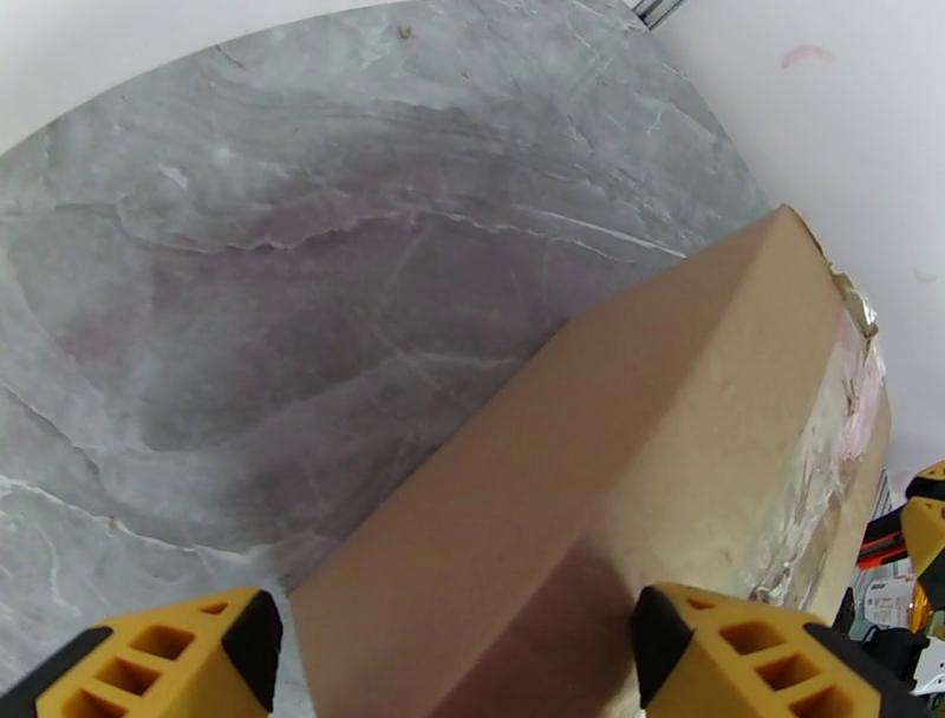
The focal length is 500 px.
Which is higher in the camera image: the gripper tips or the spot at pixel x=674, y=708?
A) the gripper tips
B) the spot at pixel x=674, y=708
A
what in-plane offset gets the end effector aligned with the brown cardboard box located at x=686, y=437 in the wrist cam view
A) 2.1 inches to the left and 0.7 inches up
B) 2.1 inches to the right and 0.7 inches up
B
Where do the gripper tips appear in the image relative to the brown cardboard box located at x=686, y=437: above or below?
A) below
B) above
A
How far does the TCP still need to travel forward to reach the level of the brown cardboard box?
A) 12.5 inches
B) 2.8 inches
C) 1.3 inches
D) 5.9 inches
C
